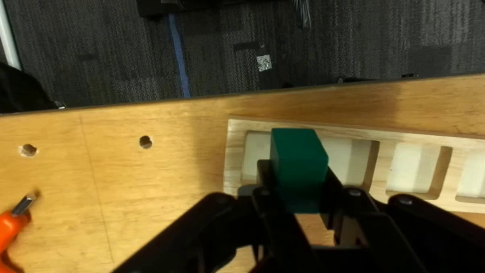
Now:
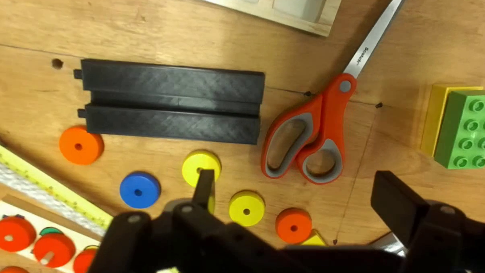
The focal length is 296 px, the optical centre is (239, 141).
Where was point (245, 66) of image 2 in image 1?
hidden
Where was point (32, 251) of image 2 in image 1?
out of view
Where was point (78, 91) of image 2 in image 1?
out of view
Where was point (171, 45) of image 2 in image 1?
hidden
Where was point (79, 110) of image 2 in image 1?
out of view
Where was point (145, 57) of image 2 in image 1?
hidden
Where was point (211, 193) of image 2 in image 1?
on the gripper
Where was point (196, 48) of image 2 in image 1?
hidden
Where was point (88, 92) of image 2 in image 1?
out of view
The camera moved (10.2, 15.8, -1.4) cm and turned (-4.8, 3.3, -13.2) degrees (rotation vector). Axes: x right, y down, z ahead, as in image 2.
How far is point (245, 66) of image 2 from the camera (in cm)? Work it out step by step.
In image 1: hidden, so can't triangulate
Depth ~ 26.0 cm
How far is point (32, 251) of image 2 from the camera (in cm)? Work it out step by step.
In image 1: out of view, so can't triangulate
Depth ~ 29.8 cm
